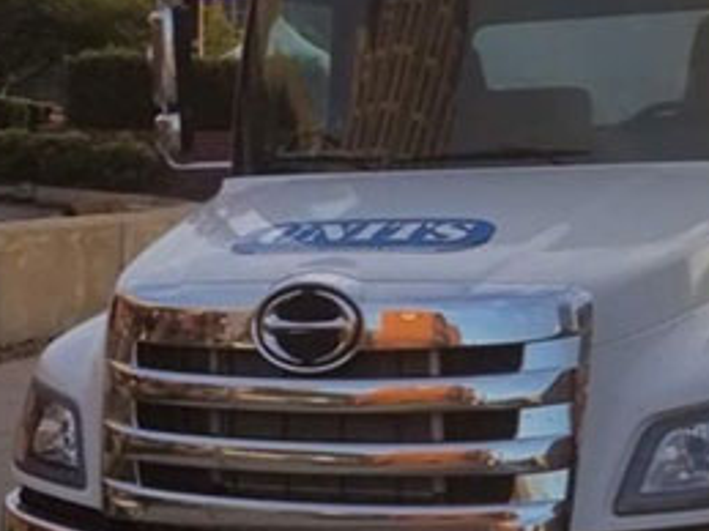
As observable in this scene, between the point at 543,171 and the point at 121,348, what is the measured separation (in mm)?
1308

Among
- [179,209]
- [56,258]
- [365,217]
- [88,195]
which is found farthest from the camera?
[88,195]

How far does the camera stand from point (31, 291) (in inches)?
476

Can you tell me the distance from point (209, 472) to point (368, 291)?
566mm

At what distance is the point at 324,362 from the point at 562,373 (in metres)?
0.52

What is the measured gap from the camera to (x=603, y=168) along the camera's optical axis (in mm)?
4712

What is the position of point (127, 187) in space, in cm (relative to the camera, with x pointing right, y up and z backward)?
(-316, 109, -2398)

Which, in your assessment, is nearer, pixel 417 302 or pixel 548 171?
pixel 417 302

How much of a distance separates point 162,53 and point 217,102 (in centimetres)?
38

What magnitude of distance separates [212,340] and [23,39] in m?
51.5

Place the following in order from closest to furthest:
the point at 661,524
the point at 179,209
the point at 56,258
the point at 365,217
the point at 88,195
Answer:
the point at 661,524 → the point at 365,217 → the point at 56,258 → the point at 179,209 → the point at 88,195

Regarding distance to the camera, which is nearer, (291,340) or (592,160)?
(291,340)

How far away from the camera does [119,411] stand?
410 cm

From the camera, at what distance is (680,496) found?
12.2 feet

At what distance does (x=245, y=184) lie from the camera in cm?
510

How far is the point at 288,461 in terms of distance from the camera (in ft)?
12.6

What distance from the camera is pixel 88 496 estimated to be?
13.6ft

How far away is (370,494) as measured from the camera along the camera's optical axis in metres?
3.81

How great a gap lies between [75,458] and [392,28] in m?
1.72

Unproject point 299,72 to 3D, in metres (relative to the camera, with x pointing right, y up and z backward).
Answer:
(-0.17, 0.59, -5.28)

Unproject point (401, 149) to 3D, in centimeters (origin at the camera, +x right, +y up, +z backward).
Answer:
(13, 34, -497)

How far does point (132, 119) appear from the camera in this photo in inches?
1141
